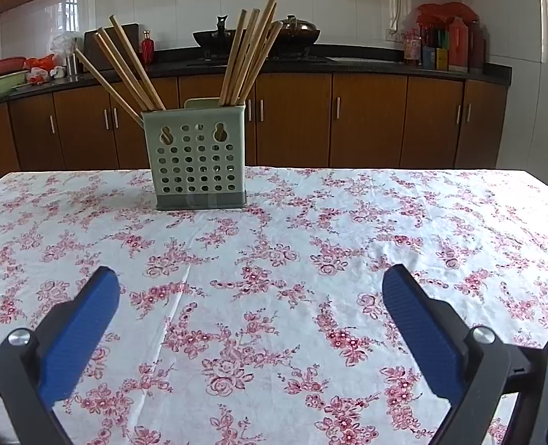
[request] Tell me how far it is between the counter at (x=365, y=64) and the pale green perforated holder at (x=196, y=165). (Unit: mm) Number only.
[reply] 1391
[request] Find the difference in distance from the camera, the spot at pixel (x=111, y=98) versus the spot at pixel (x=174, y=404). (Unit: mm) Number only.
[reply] 1186
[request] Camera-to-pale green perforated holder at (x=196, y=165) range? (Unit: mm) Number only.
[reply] 399
